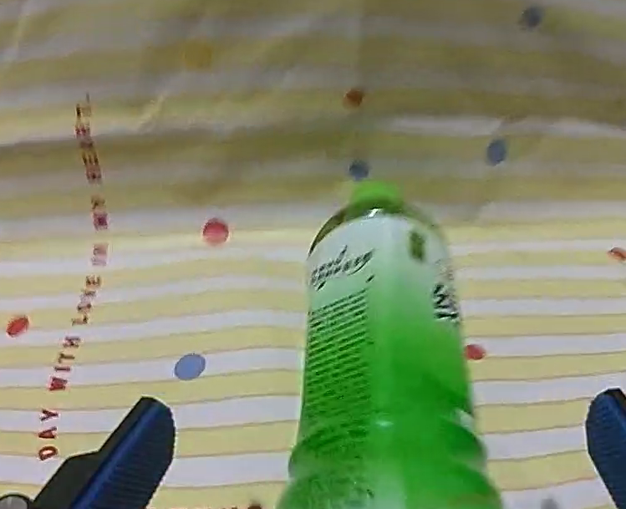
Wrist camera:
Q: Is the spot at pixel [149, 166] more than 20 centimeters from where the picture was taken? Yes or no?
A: Yes
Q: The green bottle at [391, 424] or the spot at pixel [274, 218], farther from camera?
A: The spot at pixel [274, 218]
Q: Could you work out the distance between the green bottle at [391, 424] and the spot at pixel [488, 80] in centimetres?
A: About 19.5 centimeters
